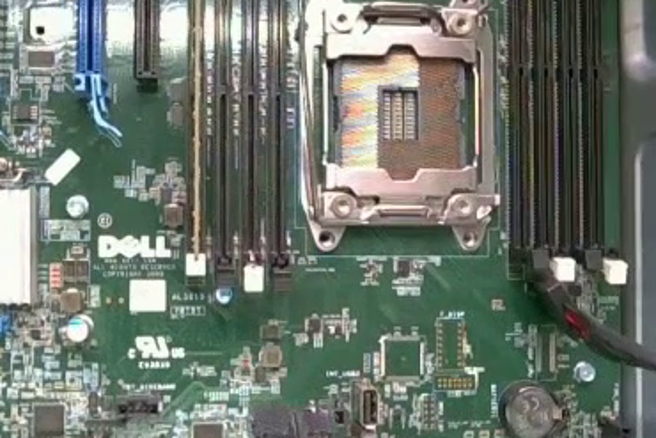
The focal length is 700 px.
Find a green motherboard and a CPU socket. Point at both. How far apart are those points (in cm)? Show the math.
Green motherboard: pixel (140, 185), depth ≈ 26.3 cm
CPU socket: pixel (398, 77), depth ≈ 27.0 cm
Gap in the image plane ≈ 10.7 cm
Depth gap = 27.0 - 26.3 = 0.7 cm
Distance = √(gap in the image plane² + depth gap²) = √(10.7² + 0.7²) = 10.7 cm
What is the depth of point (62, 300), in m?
0.26
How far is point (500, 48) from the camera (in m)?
0.28
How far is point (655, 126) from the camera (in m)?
0.26
